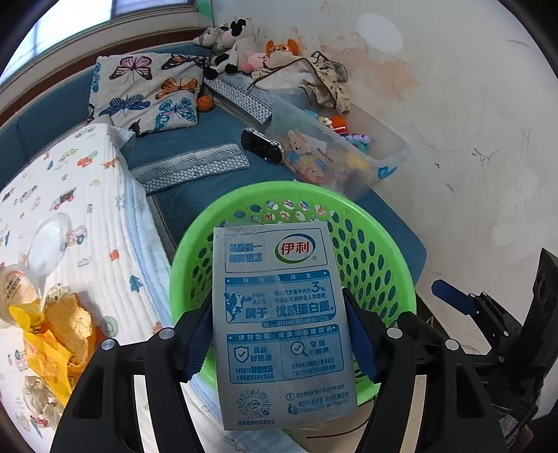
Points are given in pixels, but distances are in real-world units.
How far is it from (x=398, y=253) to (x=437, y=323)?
3.026ft

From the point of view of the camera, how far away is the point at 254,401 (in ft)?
0.23

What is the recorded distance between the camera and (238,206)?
0.806 ft

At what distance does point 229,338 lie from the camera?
3.36 inches

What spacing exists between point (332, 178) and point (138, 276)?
56.2 cm

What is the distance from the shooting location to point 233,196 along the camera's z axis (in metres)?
0.24

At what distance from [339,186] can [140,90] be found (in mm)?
943

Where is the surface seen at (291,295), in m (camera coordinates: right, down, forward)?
(0.006, 0.027, 0.097)

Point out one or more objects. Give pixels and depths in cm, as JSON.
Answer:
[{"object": "milk carton", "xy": [283, 324], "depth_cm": 9.1}, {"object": "basket", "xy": [370, 251], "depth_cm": 27.9}]

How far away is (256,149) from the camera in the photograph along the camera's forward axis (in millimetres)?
729

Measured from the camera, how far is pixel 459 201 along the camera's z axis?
0.53 m

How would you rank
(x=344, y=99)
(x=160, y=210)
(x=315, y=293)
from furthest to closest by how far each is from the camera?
1. (x=344, y=99)
2. (x=160, y=210)
3. (x=315, y=293)

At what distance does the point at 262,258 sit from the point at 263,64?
97.9 cm

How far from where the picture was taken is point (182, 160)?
67.8 cm

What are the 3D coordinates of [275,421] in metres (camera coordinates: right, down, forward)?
(-0.001, 0.079, 0.067)

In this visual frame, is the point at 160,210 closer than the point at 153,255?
No

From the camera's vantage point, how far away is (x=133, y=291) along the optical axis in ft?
0.53

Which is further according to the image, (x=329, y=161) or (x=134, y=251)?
(x=329, y=161)
